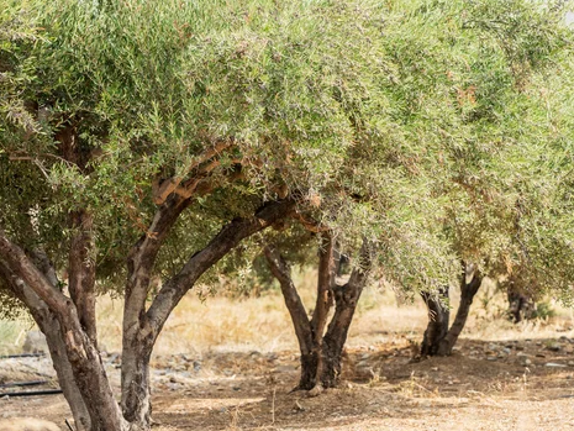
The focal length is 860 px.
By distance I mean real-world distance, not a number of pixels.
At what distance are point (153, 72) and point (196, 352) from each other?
14654 mm

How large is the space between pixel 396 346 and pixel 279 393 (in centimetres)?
663

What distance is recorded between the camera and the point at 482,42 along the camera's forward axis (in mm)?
9960

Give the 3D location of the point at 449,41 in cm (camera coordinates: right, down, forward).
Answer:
(181, -193, 954)

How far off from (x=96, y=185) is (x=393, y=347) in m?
14.8

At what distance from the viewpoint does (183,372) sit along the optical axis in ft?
65.9

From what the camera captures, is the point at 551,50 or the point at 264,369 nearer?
the point at 551,50

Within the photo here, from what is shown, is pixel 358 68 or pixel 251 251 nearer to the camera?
pixel 358 68

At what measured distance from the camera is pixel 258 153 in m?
8.12

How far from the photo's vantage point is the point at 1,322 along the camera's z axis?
71.8 ft

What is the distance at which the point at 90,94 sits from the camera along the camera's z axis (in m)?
8.82

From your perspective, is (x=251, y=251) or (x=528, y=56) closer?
(x=528, y=56)

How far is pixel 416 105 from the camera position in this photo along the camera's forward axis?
873 cm

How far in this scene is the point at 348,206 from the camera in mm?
8528

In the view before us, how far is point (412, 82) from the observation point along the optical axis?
8728mm

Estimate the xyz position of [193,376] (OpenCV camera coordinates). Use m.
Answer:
(-2.15, 3.67, 19.78)

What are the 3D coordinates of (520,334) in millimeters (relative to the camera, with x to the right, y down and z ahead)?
(6453, 3278, 23723)

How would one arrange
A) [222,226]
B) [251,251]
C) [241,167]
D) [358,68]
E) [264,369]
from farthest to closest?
1. [264,369]
2. [251,251]
3. [222,226]
4. [241,167]
5. [358,68]

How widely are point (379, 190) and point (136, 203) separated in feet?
8.74

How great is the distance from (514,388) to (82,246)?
9.44 m

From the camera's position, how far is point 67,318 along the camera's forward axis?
946 cm

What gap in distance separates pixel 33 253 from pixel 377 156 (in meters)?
4.54

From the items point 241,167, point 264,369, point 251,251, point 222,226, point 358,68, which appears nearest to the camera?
point 358,68
